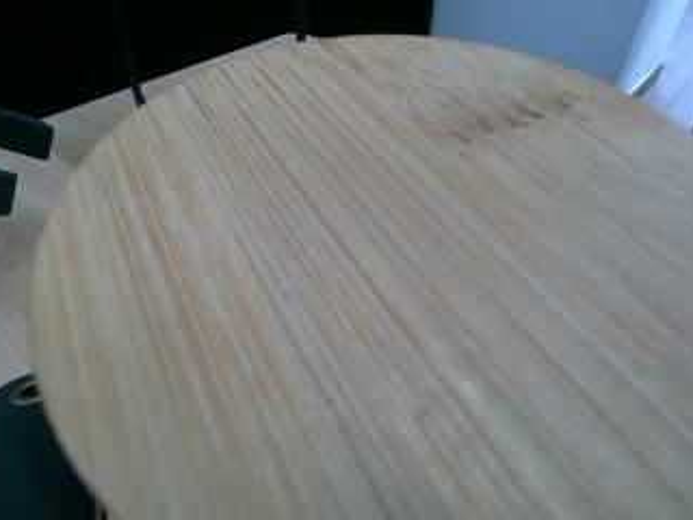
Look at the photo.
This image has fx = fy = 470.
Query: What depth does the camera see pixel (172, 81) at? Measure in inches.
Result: 21.2
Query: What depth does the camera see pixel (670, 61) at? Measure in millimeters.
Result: 2278
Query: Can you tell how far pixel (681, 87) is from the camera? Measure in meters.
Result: 2.046
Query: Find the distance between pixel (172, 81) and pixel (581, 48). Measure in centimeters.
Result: 167.8
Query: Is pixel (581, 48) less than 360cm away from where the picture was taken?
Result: Yes
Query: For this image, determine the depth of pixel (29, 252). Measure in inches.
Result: 12.3
